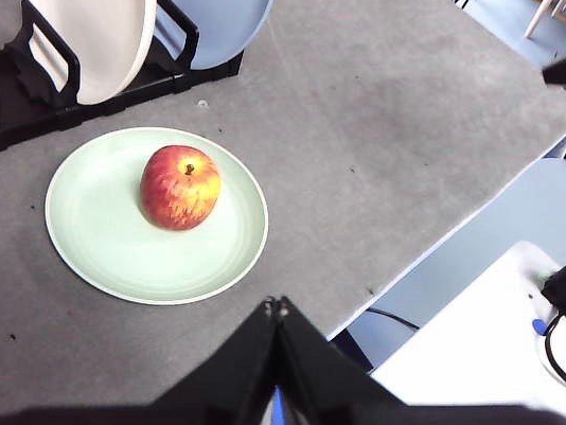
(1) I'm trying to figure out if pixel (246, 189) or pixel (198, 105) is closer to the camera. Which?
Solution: pixel (246, 189)
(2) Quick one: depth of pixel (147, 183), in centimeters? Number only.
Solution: 42.3
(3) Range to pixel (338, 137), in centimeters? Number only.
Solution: 61.2
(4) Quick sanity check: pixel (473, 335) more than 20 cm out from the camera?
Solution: Yes.
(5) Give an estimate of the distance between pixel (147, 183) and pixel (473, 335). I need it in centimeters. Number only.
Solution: 35.5
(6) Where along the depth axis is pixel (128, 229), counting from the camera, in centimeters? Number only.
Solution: 44.6
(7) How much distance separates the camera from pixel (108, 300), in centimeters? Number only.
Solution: 40.6
